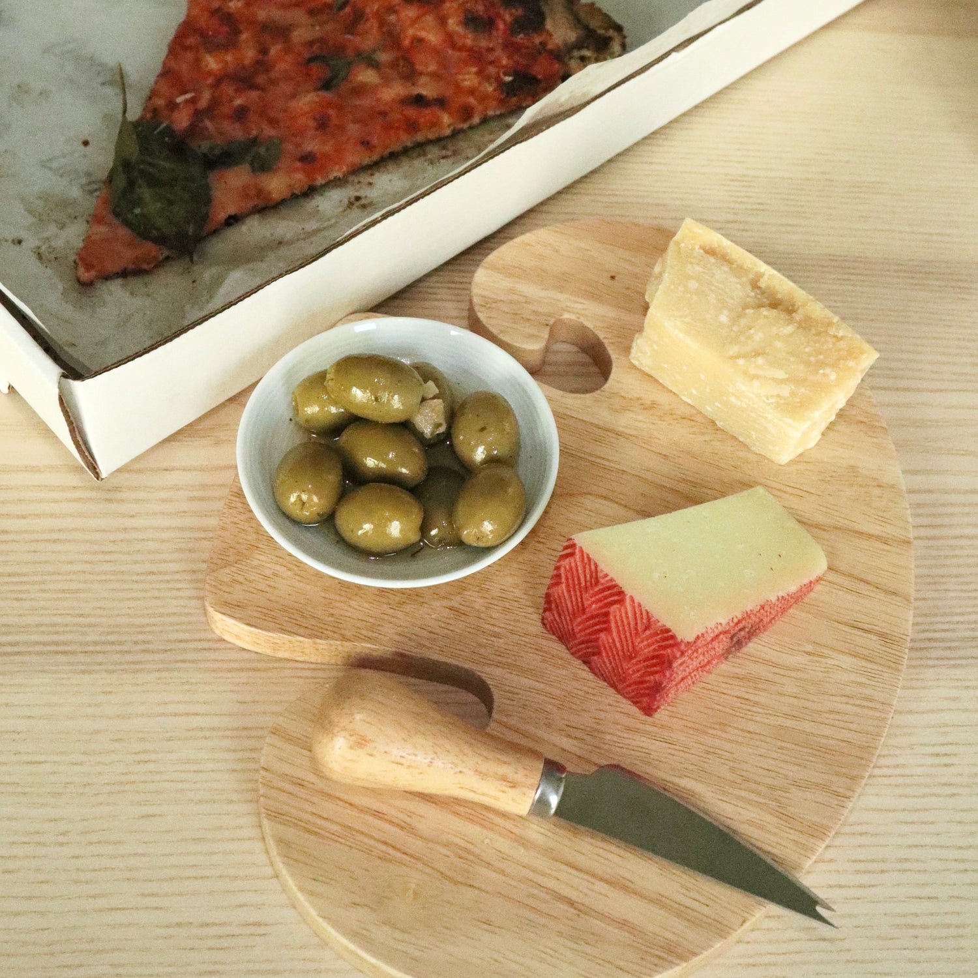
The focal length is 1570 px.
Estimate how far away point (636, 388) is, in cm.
50.2
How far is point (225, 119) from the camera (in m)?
0.57
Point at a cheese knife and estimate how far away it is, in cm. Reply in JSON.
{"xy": [527, 784], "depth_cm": 40.9}
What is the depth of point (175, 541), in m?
0.48
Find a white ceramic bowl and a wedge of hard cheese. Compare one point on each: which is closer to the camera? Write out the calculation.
White ceramic bowl: at (463, 375), depth ≈ 49.0 cm
Wedge of hard cheese: at (678, 592), depth ≈ 42.9 cm
Comparison: 42.9 < 49.0
Closer to the camera: wedge of hard cheese
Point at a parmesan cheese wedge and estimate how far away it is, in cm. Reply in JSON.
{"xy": [746, 345], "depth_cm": 47.2}
